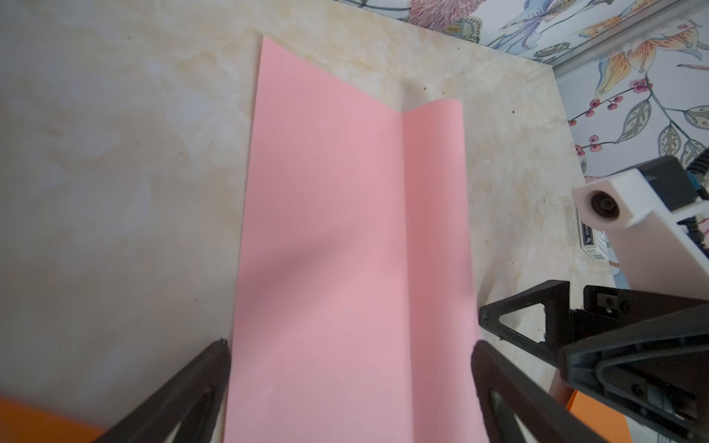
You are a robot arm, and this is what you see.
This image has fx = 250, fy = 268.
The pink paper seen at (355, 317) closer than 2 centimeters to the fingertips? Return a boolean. false
